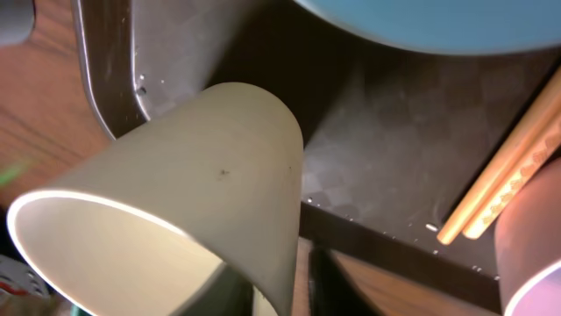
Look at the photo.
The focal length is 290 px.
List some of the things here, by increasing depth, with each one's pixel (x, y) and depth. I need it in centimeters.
1. blue bowl: [464, 27], 9.5 cm
2. gray object: [393, 138], 12.5 cm
3. gray object: [17, 274], 25.9 cm

